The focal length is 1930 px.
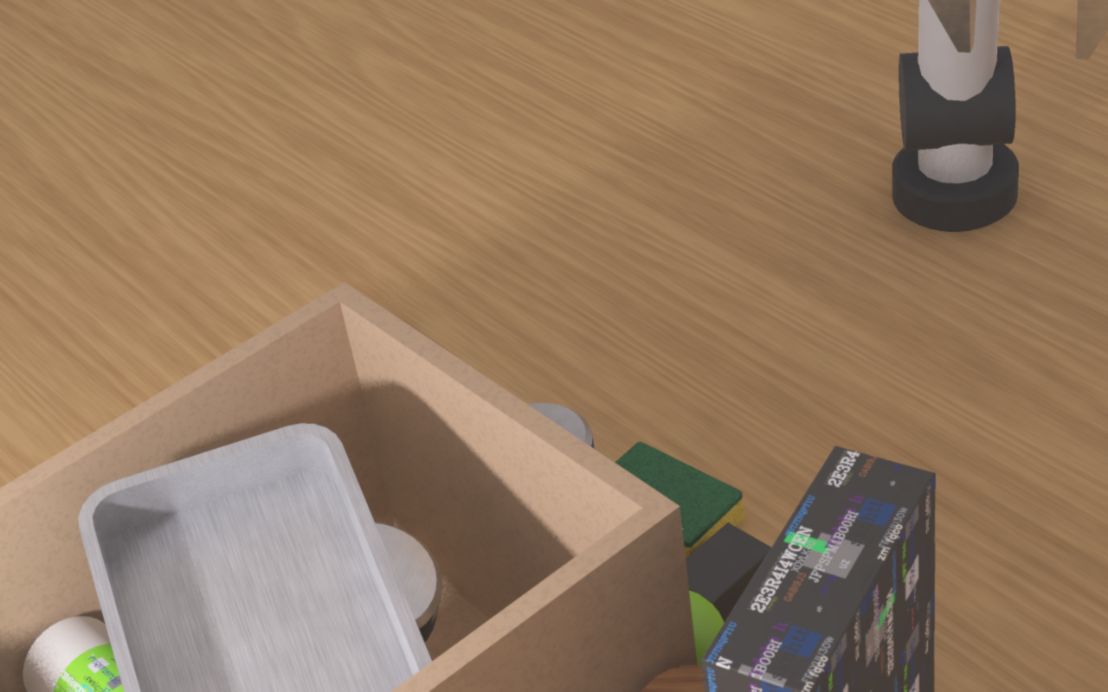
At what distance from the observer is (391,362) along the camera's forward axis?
3.853ft

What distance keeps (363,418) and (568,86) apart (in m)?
0.607

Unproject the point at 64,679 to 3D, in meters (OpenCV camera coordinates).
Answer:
(-0.279, 0.190, 1.097)

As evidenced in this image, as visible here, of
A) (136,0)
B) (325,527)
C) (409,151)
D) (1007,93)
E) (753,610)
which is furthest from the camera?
(136,0)

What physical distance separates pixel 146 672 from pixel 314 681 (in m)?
0.093

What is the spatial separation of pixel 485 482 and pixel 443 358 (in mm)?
82

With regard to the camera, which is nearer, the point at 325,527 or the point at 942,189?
the point at 325,527

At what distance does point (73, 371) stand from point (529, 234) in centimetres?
38.4

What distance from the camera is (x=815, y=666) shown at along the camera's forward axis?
90.2 centimetres

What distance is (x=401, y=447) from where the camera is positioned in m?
1.232

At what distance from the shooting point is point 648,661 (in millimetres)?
1058

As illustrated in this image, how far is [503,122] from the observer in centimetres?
173.1

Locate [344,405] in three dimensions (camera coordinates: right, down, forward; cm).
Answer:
(-13.4, 3.8, 122.9)

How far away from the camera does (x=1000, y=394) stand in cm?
137.5

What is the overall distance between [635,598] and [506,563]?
18.7cm

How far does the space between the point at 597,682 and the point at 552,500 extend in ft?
0.379

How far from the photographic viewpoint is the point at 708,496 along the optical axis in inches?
50.96

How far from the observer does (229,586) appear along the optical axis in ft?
3.549

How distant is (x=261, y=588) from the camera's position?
107.9cm

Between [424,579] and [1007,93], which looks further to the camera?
[1007,93]

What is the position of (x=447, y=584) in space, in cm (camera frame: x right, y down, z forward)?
(-7.1, 16.0, 129.0)

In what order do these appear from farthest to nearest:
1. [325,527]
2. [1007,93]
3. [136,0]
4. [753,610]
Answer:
1. [136,0]
2. [1007,93]
3. [325,527]
4. [753,610]
